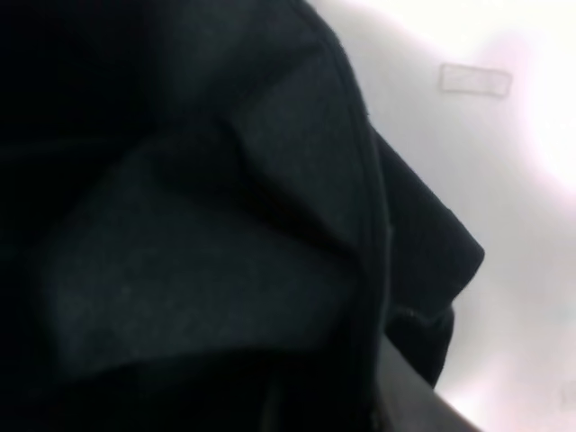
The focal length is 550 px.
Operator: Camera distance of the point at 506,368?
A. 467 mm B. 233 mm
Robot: B
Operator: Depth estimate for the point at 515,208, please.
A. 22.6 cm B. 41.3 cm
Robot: A
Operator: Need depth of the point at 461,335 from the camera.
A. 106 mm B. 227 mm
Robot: B
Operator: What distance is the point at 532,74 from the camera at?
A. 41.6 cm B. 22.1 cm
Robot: B
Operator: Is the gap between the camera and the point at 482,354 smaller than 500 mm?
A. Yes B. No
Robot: A
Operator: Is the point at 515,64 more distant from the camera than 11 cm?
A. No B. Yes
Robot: B
